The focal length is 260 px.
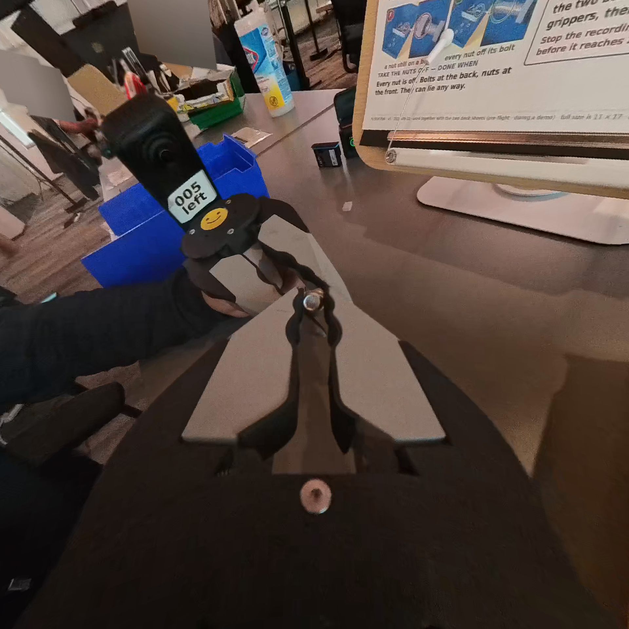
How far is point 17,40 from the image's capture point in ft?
11.559

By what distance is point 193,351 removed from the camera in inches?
12.96

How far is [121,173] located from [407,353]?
1.439 metres

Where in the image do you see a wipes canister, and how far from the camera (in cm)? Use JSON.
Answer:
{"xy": [269, 68], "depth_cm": 72.0}

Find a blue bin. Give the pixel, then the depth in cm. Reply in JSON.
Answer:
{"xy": [146, 238], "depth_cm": 37.1}

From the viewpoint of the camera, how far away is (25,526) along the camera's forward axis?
0.254m

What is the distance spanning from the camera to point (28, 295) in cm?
273.7

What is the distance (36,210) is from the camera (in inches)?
195.14

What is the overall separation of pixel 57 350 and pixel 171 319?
5.42 inches

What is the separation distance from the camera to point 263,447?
0.068 m

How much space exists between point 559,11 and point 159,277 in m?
0.495

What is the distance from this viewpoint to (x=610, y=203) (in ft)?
0.831

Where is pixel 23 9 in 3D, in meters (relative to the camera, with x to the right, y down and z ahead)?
(-1.228, -1.286, 1.113)

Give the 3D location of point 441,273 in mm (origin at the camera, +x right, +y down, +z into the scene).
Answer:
(132, -43, 276)

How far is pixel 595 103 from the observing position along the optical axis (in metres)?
0.172

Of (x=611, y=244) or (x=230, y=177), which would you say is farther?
(x=230, y=177)

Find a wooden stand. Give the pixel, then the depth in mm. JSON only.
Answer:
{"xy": [371, 124], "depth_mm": 288}

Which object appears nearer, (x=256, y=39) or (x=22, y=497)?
(x=22, y=497)

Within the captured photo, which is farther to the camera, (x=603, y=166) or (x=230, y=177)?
(x=230, y=177)

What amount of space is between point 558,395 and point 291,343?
7.95 inches
